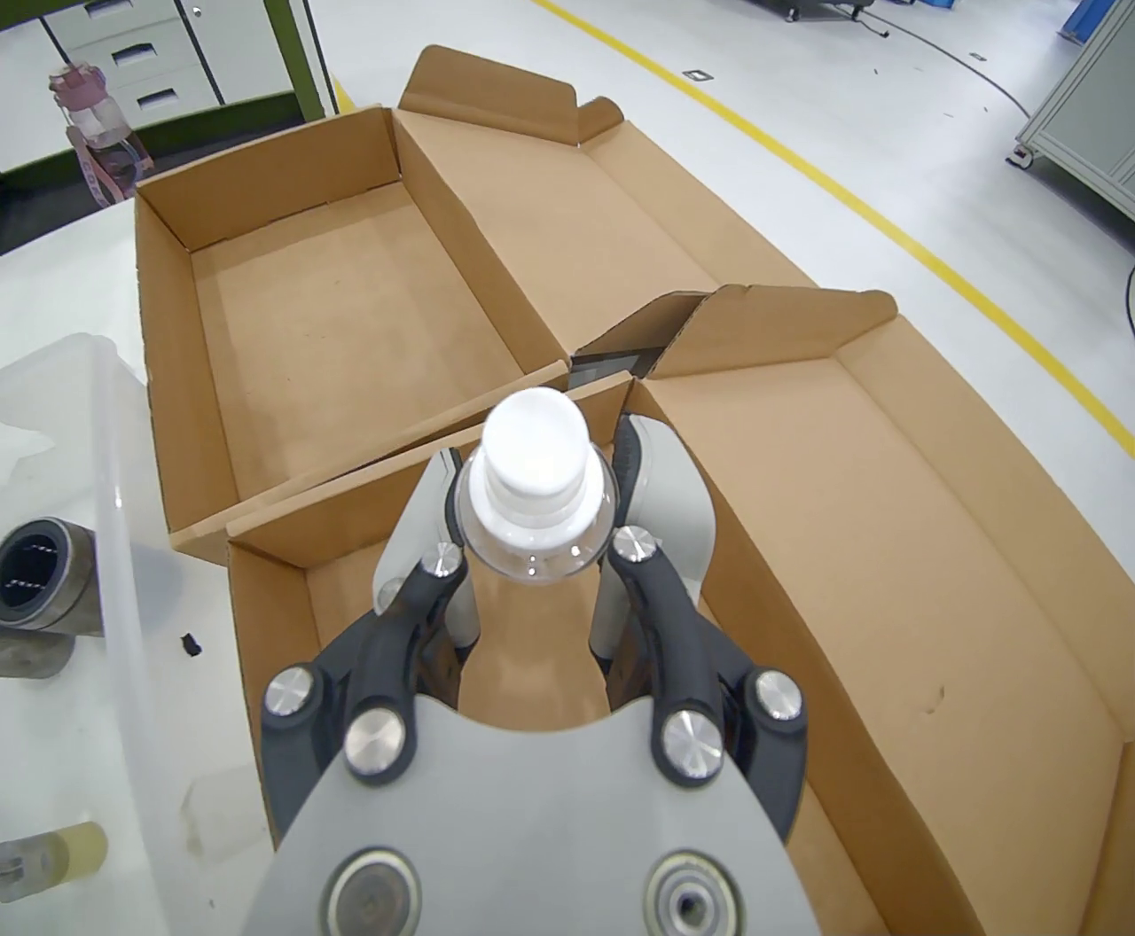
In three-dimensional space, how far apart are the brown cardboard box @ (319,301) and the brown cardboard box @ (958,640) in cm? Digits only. 46.0
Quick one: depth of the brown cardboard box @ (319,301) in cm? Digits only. 33.2
